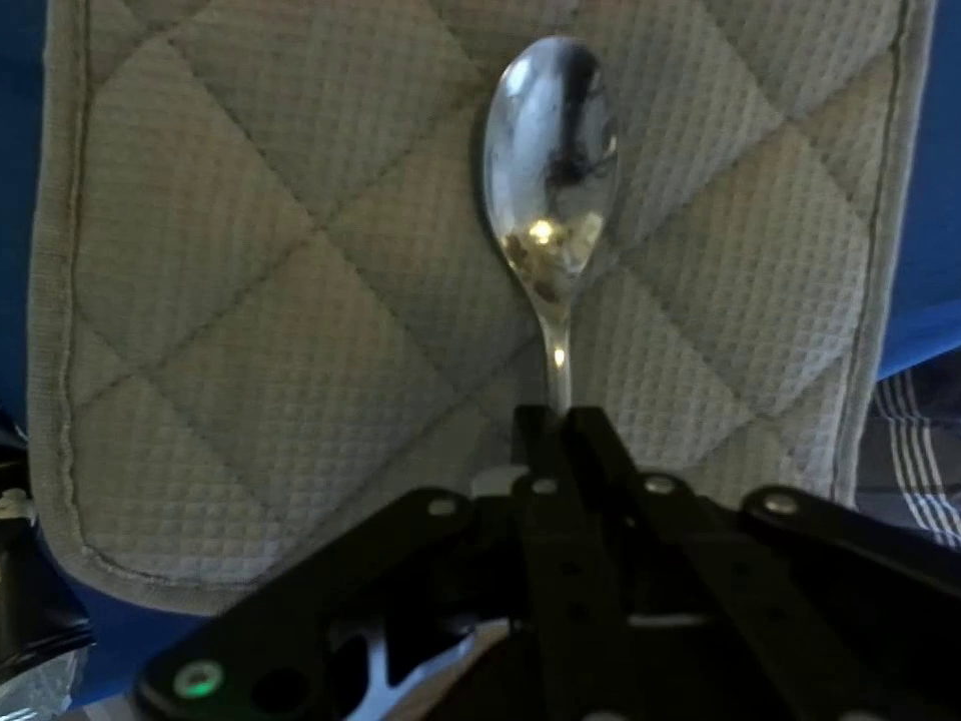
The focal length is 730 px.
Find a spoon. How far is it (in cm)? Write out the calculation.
Pixel: (549, 171)
Edges: (490, 226), (601, 228)
Apparent size = √((601 - 490)² + (228 - 226)²) = 111 px
Physical size ≈ 2.6 cm
Depth = focal length · physical size / apparent size = 730 · 2.6 / 111 = 17.1 cm
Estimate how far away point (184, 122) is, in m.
0.16
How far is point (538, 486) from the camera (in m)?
0.13
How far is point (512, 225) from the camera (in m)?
0.17
